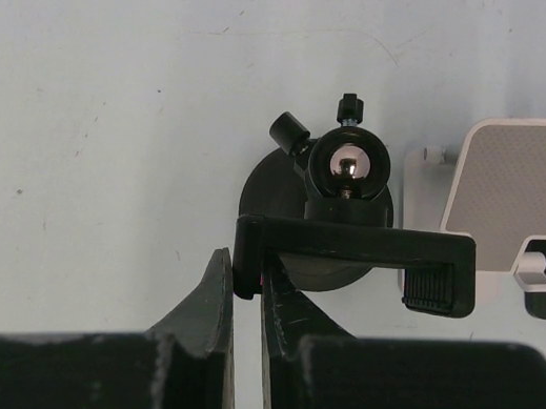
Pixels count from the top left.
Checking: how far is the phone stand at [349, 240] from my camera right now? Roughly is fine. 13 cm or so.
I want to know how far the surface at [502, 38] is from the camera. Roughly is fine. Roughly 33 cm from the viewpoint.
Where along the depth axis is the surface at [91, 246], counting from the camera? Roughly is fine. The depth is 32 cm.
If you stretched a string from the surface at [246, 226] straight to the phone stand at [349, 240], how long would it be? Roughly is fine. approx 3 cm
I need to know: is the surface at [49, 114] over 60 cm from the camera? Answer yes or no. no
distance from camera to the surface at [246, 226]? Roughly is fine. Roughly 12 cm.
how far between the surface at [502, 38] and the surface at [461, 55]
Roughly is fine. Roughly 3 cm in a straight line.
